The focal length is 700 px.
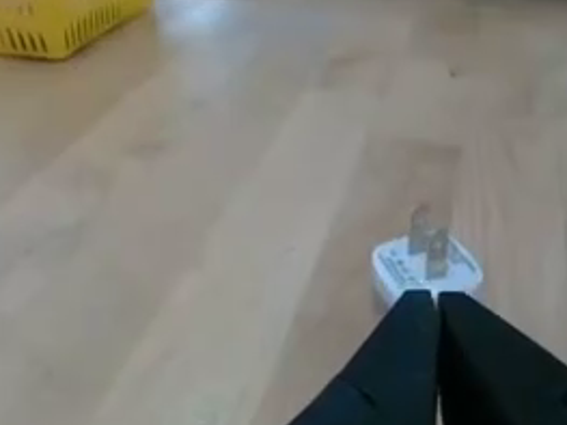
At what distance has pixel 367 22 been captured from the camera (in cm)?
49.8

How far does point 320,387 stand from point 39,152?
205 mm

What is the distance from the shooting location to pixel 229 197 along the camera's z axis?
1.012 feet

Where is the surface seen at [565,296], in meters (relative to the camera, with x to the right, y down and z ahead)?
(0.101, 0.030, 0.240)

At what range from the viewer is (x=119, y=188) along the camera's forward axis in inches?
12.60

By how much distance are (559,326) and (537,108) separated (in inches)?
6.91

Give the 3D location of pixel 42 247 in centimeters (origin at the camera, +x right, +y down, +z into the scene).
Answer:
(-9.2, 1.3, 28.5)

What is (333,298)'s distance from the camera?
0.249 metres

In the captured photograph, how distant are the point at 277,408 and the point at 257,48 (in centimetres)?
29.9

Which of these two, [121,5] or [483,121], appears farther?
[121,5]

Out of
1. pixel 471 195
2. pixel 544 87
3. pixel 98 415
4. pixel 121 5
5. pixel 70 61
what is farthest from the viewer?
pixel 121 5

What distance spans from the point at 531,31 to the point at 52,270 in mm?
358

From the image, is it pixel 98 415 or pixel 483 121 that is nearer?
pixel 98 415

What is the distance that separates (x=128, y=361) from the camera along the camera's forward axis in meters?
0.230

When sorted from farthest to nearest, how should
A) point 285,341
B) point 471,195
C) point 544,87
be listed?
point 544,87, point 471,195, point 285,341

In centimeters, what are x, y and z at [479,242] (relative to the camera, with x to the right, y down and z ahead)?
(7.8, 1.2, 27.0)

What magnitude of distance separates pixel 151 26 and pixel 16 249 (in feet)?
0.855

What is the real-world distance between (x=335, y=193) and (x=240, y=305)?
0.081 meters

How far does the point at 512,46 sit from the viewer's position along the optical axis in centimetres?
44.7

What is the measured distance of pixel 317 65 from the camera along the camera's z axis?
43.0 cm

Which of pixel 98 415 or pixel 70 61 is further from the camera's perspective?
pixel 70 61

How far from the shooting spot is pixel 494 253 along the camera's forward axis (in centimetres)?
26.4

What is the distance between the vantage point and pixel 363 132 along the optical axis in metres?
0.355
